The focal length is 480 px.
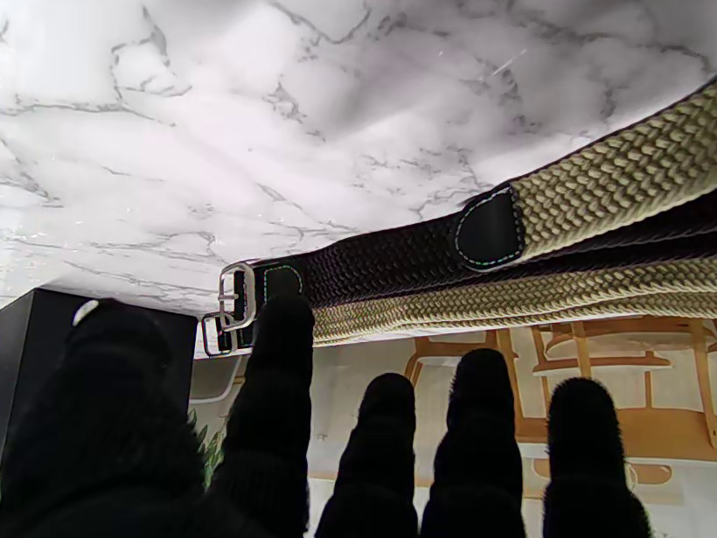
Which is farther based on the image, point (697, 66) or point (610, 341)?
point (610, 341)

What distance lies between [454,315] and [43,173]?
0.230 meters

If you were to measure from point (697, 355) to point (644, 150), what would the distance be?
52.5 cm

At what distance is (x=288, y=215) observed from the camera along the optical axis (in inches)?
9.31

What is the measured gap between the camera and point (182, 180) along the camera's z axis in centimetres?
20.4

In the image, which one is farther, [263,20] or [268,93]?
[268,93]

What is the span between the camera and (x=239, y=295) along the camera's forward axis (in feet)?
1.024

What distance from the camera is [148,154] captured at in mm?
184

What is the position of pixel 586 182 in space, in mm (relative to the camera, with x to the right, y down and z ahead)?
(82, -31, 174)

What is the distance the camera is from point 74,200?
223mm

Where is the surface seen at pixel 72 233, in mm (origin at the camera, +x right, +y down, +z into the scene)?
(-159, -20, 263)

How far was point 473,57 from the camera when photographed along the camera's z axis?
133 mm

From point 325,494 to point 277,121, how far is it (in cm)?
67.8

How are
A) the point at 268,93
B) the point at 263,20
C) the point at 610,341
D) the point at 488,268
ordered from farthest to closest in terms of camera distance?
the point at 610,341 > the point at 488,268 > the point at 268,93 > the point at 263,20

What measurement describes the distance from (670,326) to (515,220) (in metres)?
0.504

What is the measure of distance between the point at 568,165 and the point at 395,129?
0.067 m

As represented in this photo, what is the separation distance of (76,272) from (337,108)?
0.888 feet

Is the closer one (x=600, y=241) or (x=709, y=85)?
(x=709, y=85)

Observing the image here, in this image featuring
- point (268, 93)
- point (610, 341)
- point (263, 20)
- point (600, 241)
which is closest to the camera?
point (263, 20)

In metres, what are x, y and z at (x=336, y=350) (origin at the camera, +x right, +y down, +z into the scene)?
(-0.038, 0.137, 0.801)

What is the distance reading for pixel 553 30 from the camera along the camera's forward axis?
123 millimetres

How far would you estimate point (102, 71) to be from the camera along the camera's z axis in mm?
140

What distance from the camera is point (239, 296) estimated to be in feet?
1.023
